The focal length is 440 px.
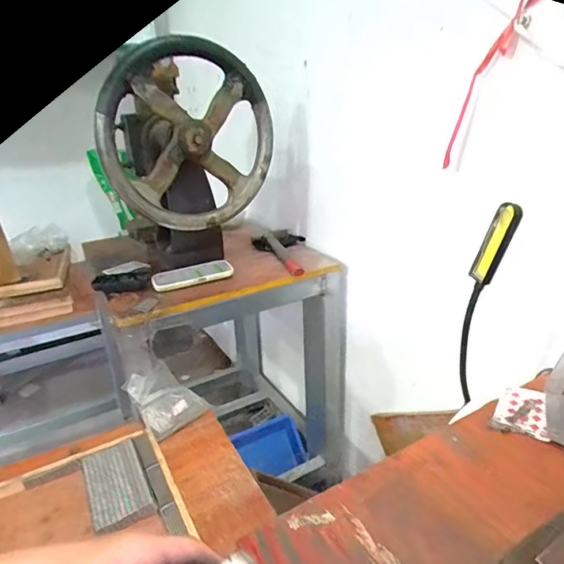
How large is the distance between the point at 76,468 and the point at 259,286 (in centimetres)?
46.0

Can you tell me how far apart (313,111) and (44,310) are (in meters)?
0.964

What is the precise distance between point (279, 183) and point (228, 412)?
78.5 centimetres

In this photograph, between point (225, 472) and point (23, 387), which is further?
point (23, 387)

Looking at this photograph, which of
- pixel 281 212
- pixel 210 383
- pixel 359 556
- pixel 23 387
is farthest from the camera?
pixel 23 387

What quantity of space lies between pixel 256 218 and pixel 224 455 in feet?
2.322

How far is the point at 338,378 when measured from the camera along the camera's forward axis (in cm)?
114.6

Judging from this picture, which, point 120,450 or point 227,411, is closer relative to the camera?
point 120,450

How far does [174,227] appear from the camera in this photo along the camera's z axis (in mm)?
938

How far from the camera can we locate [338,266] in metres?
0.993

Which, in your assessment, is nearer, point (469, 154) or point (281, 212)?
point (469, 154)

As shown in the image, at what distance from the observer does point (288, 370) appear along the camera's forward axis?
1.545m

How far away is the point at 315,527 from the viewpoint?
1.258 feet

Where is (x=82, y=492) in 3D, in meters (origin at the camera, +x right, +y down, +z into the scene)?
(-0.327, 0.346, 0.714)

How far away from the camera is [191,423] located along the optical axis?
84.1 cm

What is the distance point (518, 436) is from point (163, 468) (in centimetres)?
53.6

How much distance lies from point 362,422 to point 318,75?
2.810ft

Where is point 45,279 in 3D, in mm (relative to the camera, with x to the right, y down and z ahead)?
(-691, -6, 1270)

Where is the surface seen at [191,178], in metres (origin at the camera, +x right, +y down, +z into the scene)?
(-0.190, -0.218, 0.915)

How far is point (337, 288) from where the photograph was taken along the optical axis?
3.335 ft

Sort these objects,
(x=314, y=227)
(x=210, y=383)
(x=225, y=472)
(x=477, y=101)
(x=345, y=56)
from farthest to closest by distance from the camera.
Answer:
1. (x=210, y=383)
2. (x=314, y=227)
3. (x=345, y=56)
4. (x=225, y=472)
5. (x=477, y=101)

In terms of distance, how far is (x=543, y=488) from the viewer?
406 mm

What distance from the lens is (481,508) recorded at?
15.50 inches
